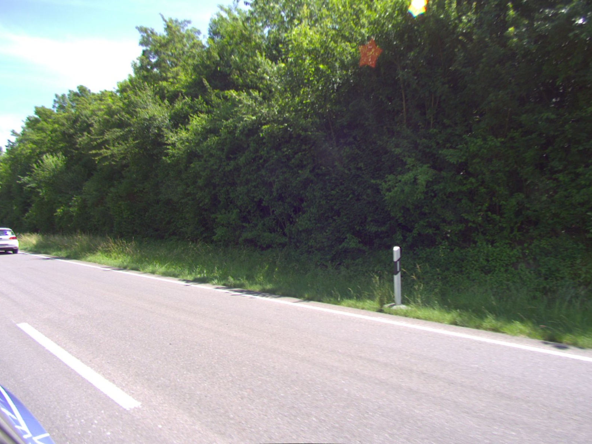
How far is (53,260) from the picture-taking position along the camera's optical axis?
1786cm

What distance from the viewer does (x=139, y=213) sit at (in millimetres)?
24153

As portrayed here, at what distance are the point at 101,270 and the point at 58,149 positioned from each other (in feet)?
118

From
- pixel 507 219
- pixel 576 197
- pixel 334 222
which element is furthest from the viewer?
pixel 334 222

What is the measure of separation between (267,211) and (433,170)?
8624 mm

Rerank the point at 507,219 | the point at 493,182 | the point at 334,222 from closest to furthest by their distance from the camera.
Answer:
the point at 507,219, the point at 493,182, the point at 334,222

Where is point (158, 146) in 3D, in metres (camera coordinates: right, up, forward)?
(-7.79, 4.16, 21.17)

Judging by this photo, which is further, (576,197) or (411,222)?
(411,222)

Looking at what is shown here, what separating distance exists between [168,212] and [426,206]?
1498 cm

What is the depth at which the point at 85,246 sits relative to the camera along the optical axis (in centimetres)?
2068

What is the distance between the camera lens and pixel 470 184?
963cm

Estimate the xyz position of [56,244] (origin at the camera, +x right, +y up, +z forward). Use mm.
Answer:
(-15073, -1350, 23596)

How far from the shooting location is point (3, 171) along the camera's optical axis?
5482cm

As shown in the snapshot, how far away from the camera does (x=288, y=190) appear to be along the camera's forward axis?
1418cm

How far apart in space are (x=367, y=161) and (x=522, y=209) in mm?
4633

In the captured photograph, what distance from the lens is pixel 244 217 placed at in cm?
1675

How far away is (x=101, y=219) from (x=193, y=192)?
41.9 ft

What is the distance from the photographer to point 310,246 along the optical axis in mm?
13936

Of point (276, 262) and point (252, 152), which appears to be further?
point (252, 152)

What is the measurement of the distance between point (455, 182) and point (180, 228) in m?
14.5

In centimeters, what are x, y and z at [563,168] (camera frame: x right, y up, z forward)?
(634, 124, 861)

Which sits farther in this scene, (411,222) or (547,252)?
(411,222)

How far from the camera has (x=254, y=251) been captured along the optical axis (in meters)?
15.7
